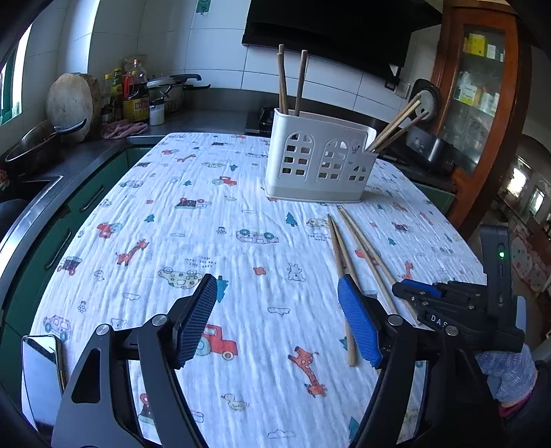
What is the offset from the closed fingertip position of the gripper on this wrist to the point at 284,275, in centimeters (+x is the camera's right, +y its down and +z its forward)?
(0.7, 2.6, 10.9)

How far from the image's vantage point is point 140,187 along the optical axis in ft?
1.065

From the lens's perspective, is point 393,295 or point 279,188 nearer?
point 393,295

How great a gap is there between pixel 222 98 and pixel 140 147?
56.9 cm

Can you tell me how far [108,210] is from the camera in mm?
265

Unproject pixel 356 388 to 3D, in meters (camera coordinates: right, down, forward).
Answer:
(0.072, 0.153, 0.142)

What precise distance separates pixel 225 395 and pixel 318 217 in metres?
0.281

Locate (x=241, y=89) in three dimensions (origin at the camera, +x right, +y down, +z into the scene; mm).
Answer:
(-193, -714, 967)

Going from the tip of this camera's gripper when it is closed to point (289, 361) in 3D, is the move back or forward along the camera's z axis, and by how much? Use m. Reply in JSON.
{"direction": "forward", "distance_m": 0.031}

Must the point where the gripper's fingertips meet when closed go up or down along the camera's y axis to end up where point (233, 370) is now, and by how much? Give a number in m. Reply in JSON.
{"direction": "down", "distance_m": 0.091}

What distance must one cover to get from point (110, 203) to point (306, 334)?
356mm

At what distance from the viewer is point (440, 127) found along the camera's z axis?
966mm

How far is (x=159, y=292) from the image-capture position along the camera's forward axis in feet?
0.621

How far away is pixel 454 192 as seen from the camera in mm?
871

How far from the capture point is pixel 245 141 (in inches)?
22.77

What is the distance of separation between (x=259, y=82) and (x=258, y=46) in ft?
0.697

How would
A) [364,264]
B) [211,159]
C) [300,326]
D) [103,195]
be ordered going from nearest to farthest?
[300,326] < [364,264] < [211,159] < [103,195]

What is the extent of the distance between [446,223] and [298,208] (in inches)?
16.44

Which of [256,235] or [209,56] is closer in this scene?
[256,235]

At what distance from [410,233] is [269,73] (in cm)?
104.0

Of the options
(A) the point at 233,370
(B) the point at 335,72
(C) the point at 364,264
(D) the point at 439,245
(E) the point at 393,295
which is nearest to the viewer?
(A) the point at 233,370

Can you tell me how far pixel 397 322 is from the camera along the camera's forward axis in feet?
0.218

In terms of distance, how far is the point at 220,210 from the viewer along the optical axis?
1.031 feet

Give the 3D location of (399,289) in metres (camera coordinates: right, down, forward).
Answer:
(0.147, 0.081, 0.219)

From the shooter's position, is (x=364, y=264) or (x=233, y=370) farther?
(x=364, y=264)

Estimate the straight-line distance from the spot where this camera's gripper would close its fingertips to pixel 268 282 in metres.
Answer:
0.103

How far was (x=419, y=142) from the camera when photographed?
34.91 inches
